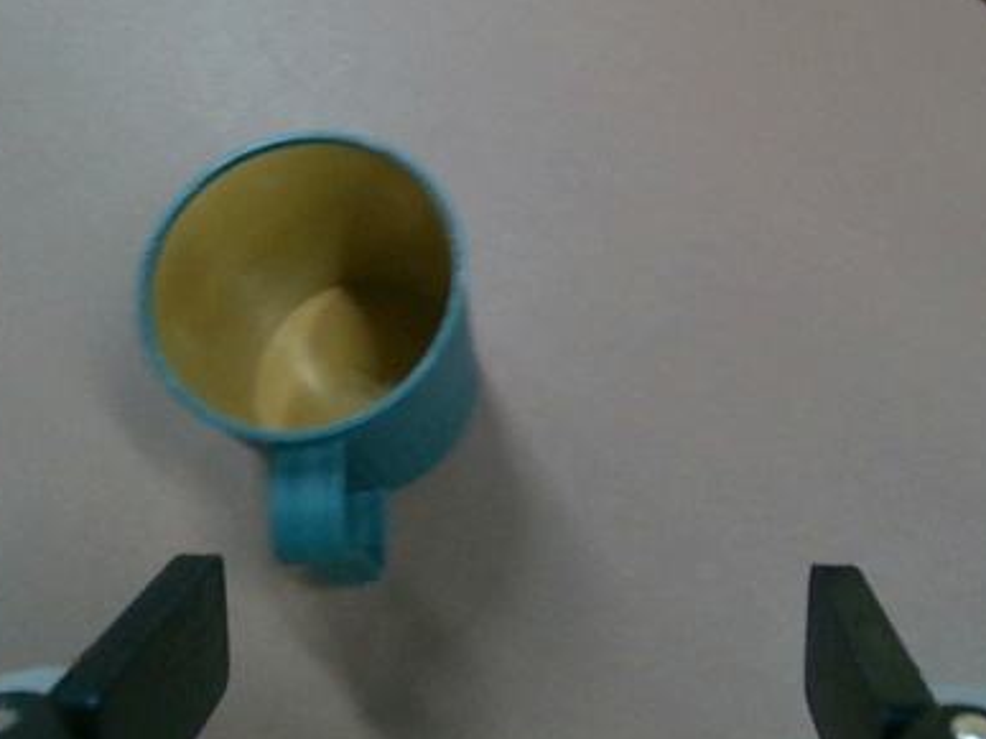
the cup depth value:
339 millimetres.
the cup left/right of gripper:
Left.
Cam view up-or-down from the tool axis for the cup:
Up.
